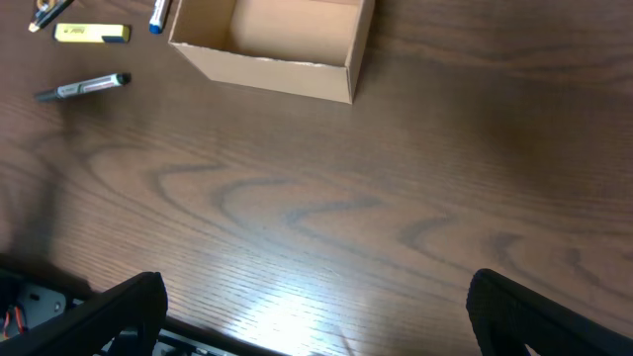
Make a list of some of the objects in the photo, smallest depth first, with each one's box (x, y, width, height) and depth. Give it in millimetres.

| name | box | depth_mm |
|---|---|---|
| cardboard box | [169, 0, 205, 103] | 411 |
| black and white pen | [35, 73, 96, 29] | 429 |
| yellow eraser | [53, 24, 78, 19] | 453 |

